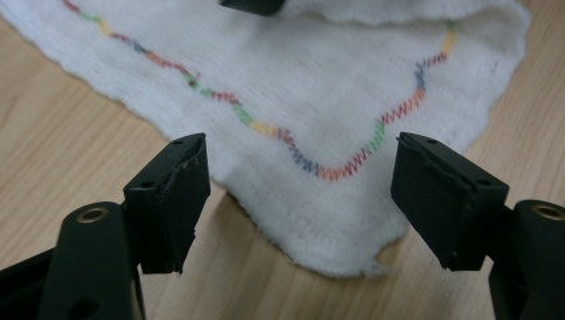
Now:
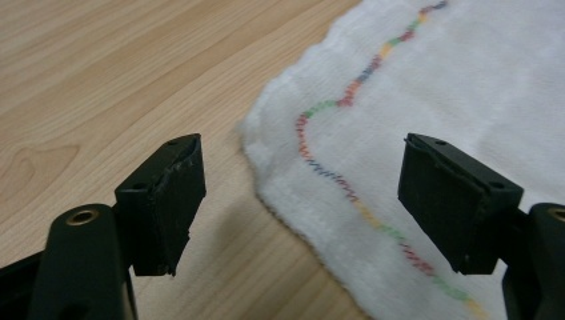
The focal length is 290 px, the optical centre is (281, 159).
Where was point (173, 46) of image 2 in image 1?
out of view
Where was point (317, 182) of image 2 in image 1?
[123, 46]
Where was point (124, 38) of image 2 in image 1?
out of view
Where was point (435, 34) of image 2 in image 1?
out of view
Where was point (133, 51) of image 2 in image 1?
out of view
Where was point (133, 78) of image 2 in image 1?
out of view
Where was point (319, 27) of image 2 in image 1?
out of view
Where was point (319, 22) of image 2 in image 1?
out of view
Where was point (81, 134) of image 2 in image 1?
out of view
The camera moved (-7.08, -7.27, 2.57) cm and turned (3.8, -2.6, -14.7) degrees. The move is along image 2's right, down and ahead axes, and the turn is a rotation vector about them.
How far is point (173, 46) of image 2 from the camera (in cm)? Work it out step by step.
Match in image 1: out of view, so can't triangulate
Depth ~ 15.6 cm
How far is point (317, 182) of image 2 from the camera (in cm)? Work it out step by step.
Match in image 1: (123, 46)
Lens distortion: small
With the camera's turn undone = (123, 46) rotated by (-3.8, 2.6, 14.7) degrees = (173, 37)
Disparity in y = 37 - 182 = -145 px
Pixels from centre = 37 - 159 = -122 px
Depth = (focal length * move down - pixels from centre * move ahead) / disparity = (290 * (-7.27) - (-122) * 2.57) / (-145) = (-2108.3 - (-313.54)) / (-145) = -1794.76 / (-145) = 12.4 cm
